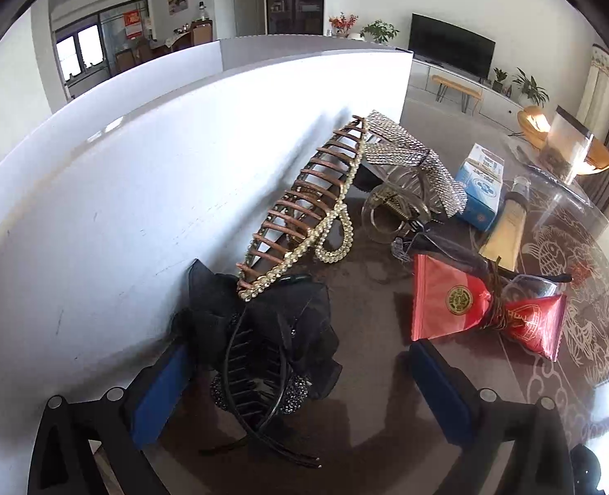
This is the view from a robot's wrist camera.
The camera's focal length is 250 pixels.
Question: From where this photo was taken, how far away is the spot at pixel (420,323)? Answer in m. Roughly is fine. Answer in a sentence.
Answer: The spot at pixel (420,323) appears at a camera distance of 0.11 metres.

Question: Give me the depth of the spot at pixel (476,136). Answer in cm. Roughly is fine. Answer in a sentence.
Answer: The estimated depth of the spot at pixel (476,136) from the camera is 30 centimetres.

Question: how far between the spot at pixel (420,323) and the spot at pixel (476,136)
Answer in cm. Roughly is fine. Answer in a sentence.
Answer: The 3D distance between the spot at pixel (420,323) and the spot at pixel (476,136) comes to 35 centimetres.

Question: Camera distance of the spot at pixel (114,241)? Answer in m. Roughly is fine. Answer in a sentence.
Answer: From where the picture was taken, the spot at pixel (114,241) is about 0.06 metres away.

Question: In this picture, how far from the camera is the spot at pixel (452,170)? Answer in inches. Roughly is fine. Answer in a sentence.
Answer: The camera is separated from the spot at pixel (452,170) by 9 inches.

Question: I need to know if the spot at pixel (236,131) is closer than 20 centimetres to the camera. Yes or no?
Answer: yes

